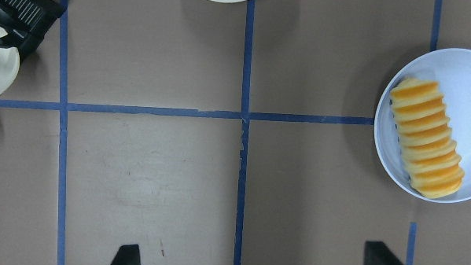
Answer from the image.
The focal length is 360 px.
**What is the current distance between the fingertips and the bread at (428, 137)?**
37.7 cm

